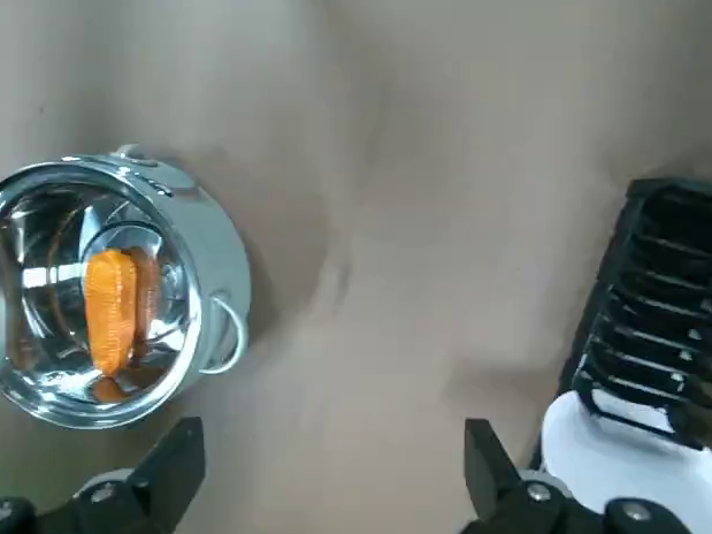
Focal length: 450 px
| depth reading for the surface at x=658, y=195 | 40.6 centimetres |
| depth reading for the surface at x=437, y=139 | 46.2 centimetres |
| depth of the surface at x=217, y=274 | 40.6 centimetres |
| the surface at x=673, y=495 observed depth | 40.4 centimetres |
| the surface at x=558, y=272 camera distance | 46.4 centimetres |
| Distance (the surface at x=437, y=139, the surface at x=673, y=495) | 40.5 centimetres |
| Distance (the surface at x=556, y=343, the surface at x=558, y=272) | 7.8 centimetres |
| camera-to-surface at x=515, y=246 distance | 46.7 centimetres |
